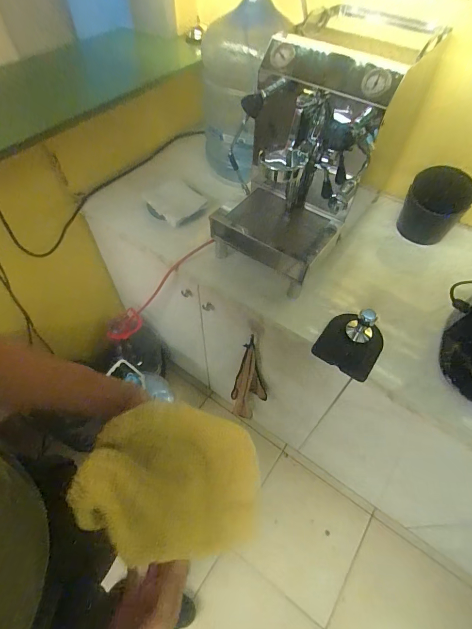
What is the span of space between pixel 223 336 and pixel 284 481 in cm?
75.0

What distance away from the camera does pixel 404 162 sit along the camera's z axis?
1.065 metres

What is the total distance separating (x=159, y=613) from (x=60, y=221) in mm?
998

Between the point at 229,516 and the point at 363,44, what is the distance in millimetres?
1053

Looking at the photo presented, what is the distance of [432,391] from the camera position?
709 millimetres

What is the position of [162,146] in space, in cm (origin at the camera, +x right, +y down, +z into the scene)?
(-25.0, -56.9, 113.1)

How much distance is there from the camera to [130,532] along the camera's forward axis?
376 millimetres

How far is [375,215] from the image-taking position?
987mm

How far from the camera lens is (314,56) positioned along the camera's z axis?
2.224 ft

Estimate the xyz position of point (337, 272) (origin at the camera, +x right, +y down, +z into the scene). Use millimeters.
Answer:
(331, -136, 1087)

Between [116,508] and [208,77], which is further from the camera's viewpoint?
[208,77]

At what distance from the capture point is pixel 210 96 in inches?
36.31

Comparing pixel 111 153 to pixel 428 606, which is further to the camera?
pixel 428 606

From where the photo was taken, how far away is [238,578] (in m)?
1.197

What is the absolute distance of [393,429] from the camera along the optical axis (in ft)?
2.649

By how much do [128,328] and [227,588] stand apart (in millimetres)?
988

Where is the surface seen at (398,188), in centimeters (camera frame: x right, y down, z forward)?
(54.6, -42.5, 112.8)

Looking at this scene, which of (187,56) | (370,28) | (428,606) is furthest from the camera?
(428,606)

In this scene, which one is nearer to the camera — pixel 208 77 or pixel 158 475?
pixel 158 475

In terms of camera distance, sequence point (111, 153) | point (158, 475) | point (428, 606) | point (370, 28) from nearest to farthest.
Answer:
point (158, 475) → point (370, 28) → point (111, 153) → point (428, 606)

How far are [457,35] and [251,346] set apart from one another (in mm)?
935

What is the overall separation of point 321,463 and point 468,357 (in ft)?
2.856

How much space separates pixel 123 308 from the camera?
138.0cm
